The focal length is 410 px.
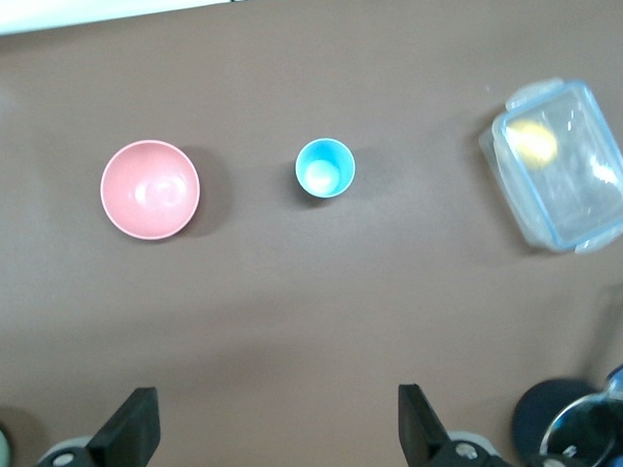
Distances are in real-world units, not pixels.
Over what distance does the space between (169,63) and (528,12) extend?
54.5 centimetres

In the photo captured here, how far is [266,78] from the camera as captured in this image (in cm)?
60.9

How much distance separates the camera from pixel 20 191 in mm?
598

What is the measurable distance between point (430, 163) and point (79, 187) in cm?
52.5

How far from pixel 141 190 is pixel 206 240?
11.8 centimetres

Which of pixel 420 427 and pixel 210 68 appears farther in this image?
pixel 210 68

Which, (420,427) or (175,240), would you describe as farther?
(175,240)

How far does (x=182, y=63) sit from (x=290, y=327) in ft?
1.395

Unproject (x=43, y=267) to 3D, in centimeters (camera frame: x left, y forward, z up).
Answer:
(40.0, 59.7, -5.1)

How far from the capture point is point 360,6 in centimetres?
61.6

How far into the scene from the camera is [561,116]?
586 millimetres

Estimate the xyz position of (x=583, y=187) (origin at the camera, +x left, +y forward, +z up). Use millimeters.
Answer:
(-396, 594, 67)

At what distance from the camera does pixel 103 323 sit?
1.959 feet

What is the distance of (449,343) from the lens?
608 mm

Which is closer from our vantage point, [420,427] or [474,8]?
[420,427]

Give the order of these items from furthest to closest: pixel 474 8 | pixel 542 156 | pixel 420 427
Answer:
pixel 474 8 → pixel 542 156 → pixel 420 427

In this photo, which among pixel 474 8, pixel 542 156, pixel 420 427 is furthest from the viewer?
pixel 474 8

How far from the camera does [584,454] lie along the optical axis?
53.3 centimetres

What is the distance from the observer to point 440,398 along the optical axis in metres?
0.606

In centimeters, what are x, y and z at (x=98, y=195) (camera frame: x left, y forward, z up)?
(31.7, 60.0, 5.7)

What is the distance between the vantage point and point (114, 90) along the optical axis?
60.4 cm

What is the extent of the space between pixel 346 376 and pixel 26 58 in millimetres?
672

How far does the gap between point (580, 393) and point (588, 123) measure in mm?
381
